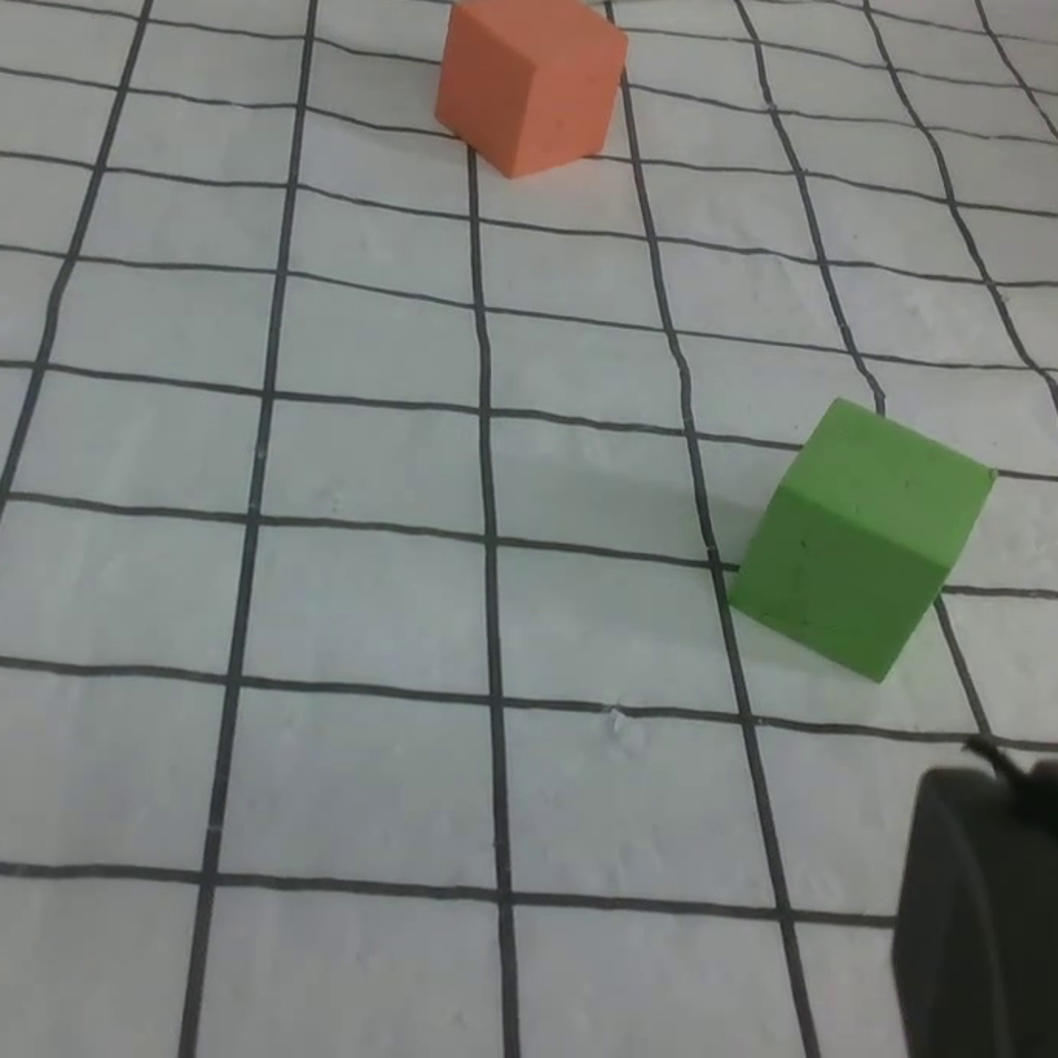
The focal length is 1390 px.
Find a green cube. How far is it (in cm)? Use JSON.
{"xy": [868, 519], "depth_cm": 26.3}
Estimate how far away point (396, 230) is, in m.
0.369
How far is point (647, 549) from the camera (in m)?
0.299
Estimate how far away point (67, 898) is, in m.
0.216
